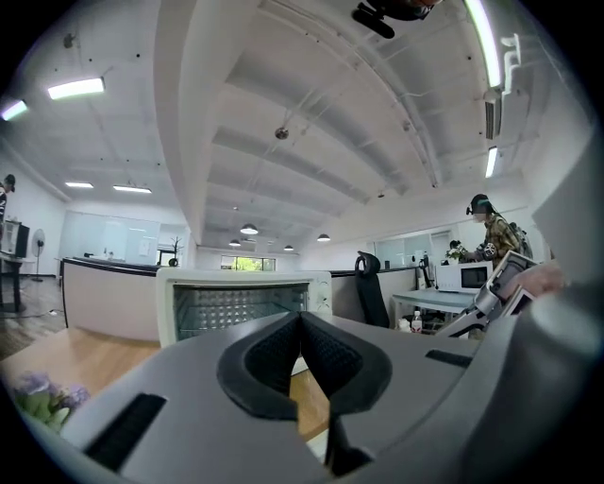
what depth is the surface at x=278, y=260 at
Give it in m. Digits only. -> 6.32
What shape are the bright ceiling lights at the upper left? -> They are long, narrow rectangles.
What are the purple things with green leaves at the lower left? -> They are purple flowers.
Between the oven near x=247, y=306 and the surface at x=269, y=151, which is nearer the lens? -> oven near x=247, y=306
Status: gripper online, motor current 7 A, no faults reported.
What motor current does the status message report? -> The reported motor current is 7 A.
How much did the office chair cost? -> I can't tell the chair's price from the photo.
